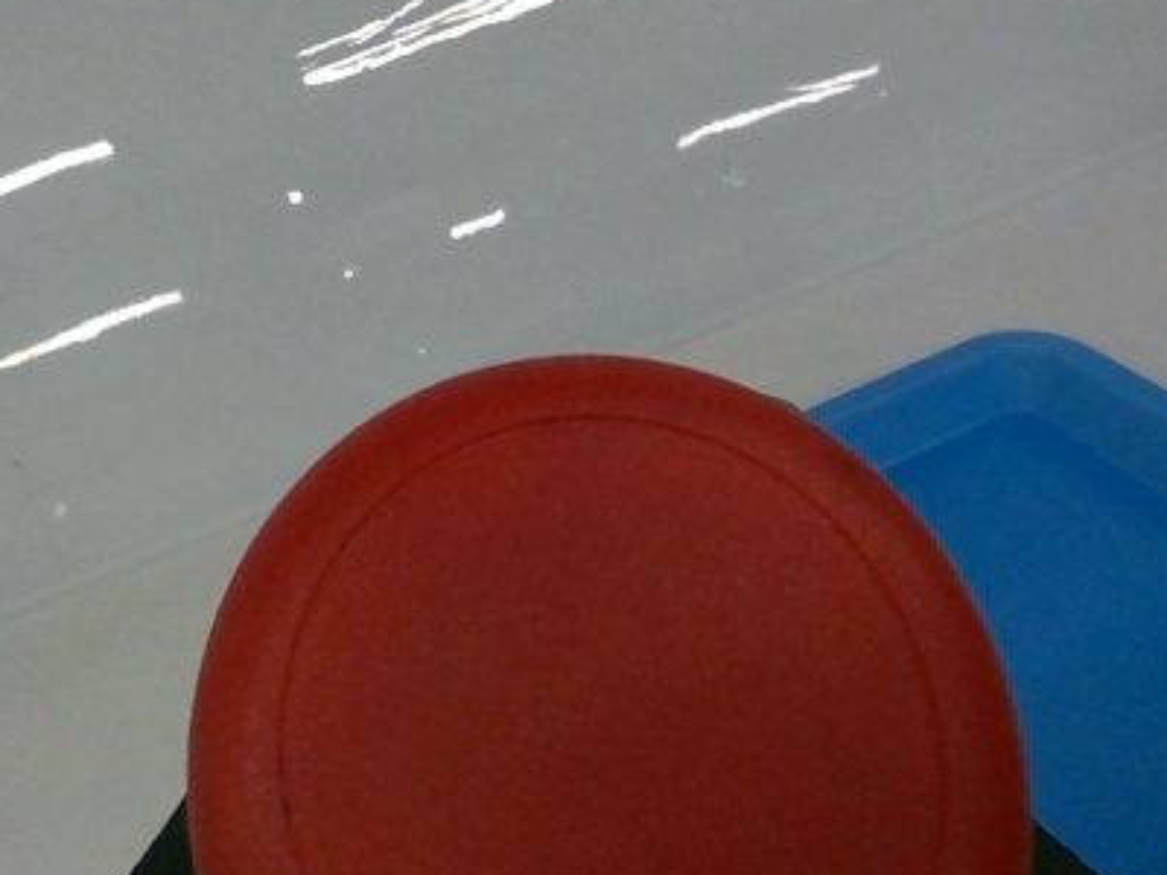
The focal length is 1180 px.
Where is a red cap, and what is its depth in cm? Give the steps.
Location: (602, 683)
Edge pixels: (202, 669), (999, 669)
Apparent size = 999 - 202 = 797 px
Physical size ≈ 4.6 cm
Distance from the camera = focal length * physical size / apparent size = 1180 * 4.6 / 797 = 6.8 cm
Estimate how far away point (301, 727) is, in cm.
6.6
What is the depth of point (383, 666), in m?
0.066
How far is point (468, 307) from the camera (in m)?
0.652
